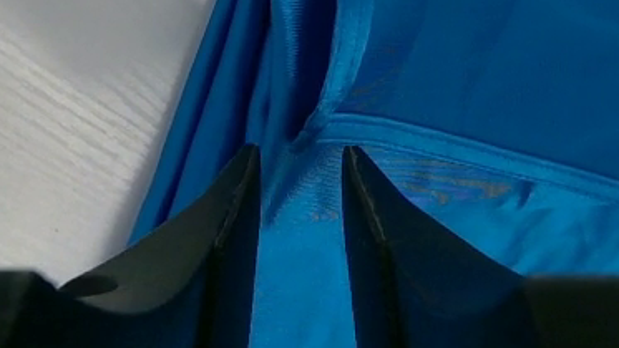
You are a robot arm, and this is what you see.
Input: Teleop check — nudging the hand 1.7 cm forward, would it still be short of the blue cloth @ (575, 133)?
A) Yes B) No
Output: A
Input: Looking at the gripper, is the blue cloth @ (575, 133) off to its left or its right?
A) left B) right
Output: B
